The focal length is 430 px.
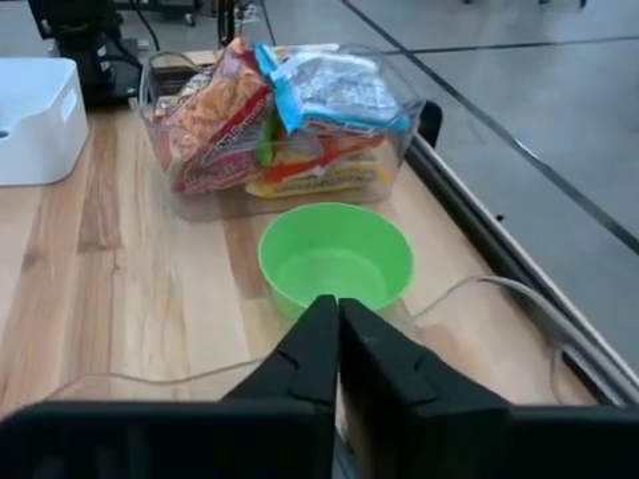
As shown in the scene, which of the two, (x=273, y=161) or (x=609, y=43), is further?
(x=609, y=43)

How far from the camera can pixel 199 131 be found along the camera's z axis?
1.201 ft

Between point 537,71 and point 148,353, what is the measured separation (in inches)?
137.33

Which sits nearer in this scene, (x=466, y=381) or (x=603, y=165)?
(x=466, y=381)

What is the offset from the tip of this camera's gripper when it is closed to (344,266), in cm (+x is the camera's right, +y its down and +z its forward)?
(1.6, 0.4, 26.9)

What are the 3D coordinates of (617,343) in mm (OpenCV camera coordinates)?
(960, 338, 1434)

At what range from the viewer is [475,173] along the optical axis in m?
2.110

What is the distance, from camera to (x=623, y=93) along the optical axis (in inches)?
114.88

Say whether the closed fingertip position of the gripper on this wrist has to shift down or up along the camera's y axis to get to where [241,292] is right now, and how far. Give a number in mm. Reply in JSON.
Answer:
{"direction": "down", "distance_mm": 24}

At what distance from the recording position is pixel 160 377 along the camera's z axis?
294 millimetres

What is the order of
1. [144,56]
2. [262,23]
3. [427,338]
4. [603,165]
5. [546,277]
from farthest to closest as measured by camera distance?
[262,23] → [603,165] → [144,56] → [546,277] → [427,338]

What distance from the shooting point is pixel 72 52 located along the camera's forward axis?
0.523 metres

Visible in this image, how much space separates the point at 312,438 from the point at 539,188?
228.0cm

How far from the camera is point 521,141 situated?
7.776 feet

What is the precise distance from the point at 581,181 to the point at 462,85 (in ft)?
3.478

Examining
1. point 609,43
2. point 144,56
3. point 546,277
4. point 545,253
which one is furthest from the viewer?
point 609,43

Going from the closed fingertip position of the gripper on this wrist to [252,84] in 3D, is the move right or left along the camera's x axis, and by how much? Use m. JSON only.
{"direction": "left", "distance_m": 0.060}

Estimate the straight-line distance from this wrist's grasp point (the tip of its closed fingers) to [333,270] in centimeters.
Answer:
26.5

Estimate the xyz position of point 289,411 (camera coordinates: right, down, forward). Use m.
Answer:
(-0.002, 0.014, 0.036)

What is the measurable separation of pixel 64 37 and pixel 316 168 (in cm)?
36.8

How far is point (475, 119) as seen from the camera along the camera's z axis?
2511 mm

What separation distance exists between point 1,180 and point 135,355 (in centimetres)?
26.5

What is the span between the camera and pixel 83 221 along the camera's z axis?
40.2 cm

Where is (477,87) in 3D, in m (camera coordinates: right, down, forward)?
(1.013, -0.980, 2.837)

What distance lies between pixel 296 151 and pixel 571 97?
3044mm

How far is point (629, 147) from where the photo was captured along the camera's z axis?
240.7 centimetres

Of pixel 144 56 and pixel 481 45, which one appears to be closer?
pixel 144 56
